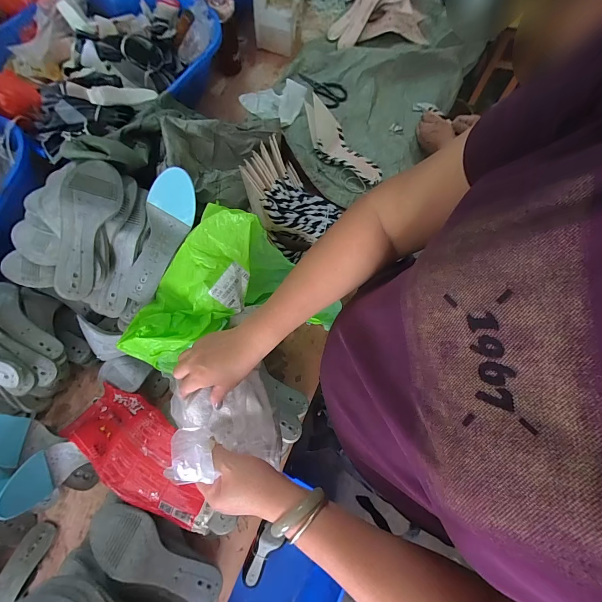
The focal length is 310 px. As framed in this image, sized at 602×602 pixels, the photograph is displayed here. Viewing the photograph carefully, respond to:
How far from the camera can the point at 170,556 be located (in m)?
0.475

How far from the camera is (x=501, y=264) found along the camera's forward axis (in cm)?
16.3

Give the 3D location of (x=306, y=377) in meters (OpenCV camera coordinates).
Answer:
(0.009, 0.171, 0.677)

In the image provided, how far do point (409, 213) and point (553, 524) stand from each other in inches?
10.17

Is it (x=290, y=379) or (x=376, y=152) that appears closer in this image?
(x=290, y=379)

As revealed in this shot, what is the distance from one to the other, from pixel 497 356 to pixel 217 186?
2.154 feet

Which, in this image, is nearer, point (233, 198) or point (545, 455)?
point (545, 455)

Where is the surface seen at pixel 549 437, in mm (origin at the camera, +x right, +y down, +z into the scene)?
(113, 63, 143)

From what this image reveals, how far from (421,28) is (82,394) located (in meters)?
1.445

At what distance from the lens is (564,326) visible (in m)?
0.147

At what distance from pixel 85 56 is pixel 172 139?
428 mm

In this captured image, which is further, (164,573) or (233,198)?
(233,198)

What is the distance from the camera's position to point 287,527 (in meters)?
0.308

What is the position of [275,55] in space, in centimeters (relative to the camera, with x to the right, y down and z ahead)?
(-8.8, -79.5, 105.0)

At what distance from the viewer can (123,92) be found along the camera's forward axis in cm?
71.2

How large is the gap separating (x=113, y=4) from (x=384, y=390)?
1353 mm

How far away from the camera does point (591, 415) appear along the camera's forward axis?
5.41 inches

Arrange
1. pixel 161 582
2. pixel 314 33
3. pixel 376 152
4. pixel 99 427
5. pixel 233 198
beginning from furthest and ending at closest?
1. pixel 314 33
2. pixel 376 152
3. pixel 233 198
4. pixel 99 427
5. pixel 161 582

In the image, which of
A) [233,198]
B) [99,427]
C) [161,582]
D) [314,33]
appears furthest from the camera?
[314,33]

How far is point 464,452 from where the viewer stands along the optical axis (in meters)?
0.161

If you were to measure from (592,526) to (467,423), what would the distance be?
0.181 ft

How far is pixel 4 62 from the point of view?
32.71 inches

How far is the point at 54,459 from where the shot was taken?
0.527 m
